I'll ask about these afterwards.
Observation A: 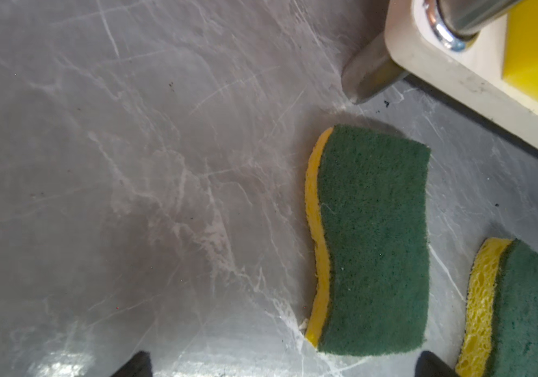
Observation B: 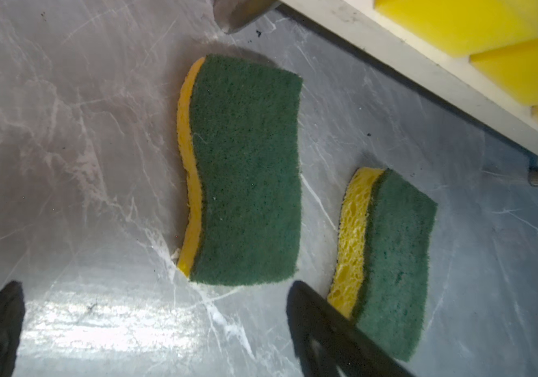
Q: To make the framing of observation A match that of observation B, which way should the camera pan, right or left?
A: right
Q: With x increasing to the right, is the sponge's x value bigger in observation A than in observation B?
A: yes
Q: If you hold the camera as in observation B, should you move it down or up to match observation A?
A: up
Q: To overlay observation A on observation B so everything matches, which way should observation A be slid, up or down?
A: up
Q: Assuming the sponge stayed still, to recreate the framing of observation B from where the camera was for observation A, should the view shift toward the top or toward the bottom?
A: toward the bottom
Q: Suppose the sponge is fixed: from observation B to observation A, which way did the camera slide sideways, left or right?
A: left
